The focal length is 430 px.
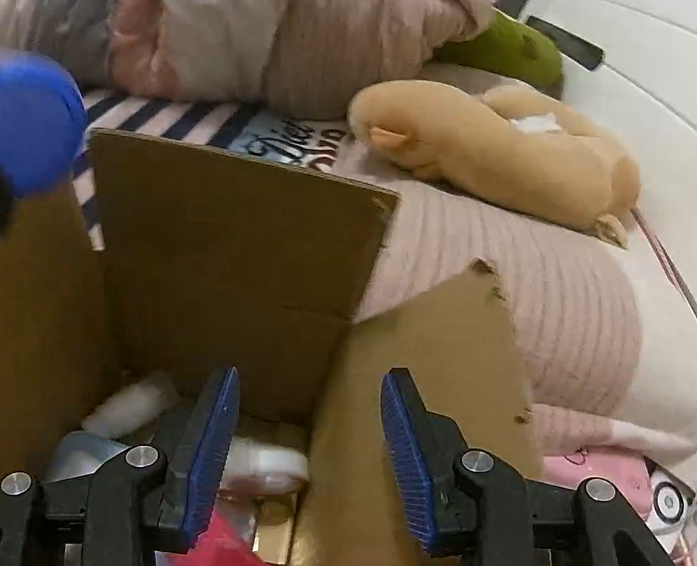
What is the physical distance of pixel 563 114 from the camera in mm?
471

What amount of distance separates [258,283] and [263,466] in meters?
0.094

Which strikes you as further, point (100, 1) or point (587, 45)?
point (587, 45)

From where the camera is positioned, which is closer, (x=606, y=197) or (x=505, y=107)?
(x=606, y=197)

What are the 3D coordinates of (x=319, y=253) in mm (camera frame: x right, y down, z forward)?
(-12, -12, 175)

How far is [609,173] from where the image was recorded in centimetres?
40.4

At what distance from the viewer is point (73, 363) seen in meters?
0.188

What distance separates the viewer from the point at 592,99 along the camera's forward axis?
66.9 cm

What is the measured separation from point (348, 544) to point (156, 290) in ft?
0.490

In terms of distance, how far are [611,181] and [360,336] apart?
0.382 metres

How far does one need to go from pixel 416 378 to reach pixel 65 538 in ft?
0.392

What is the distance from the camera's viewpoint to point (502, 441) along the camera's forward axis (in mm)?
109

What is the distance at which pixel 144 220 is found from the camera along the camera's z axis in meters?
0.171

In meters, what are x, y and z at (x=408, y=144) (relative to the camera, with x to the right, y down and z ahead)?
(0.057, -0.127, 0.379)

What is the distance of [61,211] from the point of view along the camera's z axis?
0.520ft

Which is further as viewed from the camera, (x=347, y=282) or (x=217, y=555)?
(x=347, y=282)

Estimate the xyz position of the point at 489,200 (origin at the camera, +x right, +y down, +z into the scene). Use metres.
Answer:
(0.135, -0.077, 0.389)

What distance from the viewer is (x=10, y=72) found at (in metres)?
0.056

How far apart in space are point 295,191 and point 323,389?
11.1 centimetres

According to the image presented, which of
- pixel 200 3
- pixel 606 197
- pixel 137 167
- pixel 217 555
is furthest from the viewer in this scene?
pixel 200 3

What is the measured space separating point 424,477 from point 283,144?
53.8 cm

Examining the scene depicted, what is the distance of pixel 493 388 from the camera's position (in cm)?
12.5

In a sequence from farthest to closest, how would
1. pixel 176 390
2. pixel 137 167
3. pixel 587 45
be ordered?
pixel 587 45, pixel 176 390, pixel 137 167
